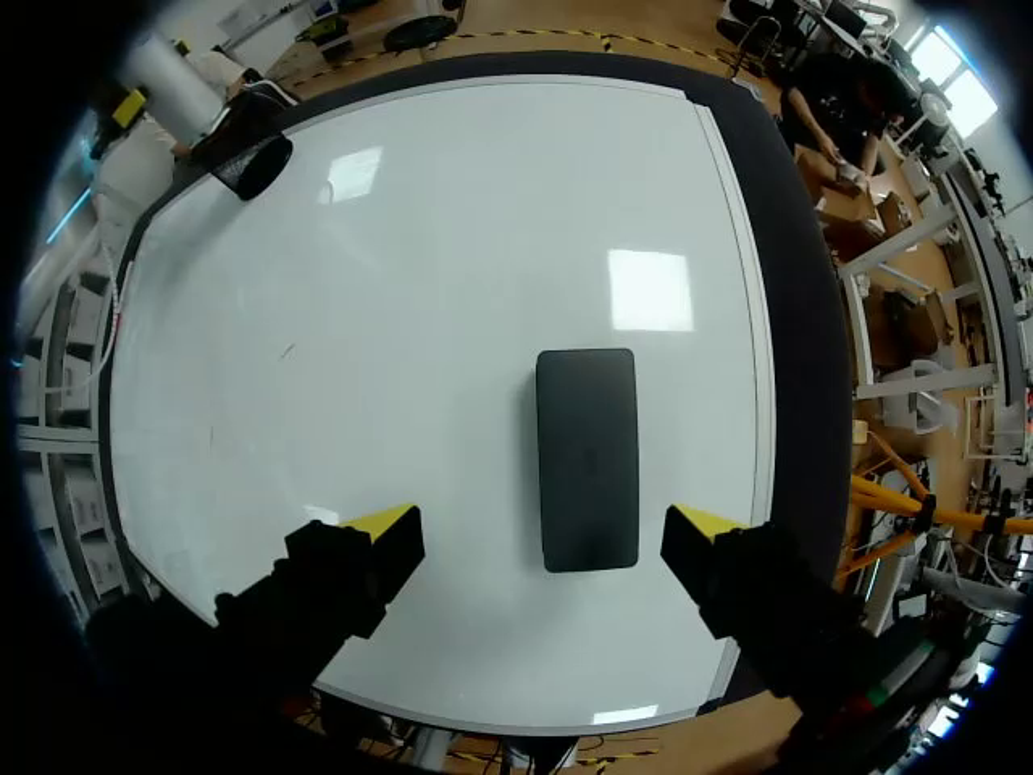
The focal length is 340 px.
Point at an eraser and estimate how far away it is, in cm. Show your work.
Location: (585, 457)
Opposite edges: (537, 462), (637, 458)
Span in pixels = sqrt((637 - 537)^2 + (462 - 458)^2) = 100 px
True span: about 4.7 cm
Depth = focal length * true span / span in pixels = 340 * 4.7 / 100 = 16.0 cm
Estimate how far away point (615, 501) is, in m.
0.150
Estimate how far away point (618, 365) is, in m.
0.158
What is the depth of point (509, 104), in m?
0.218
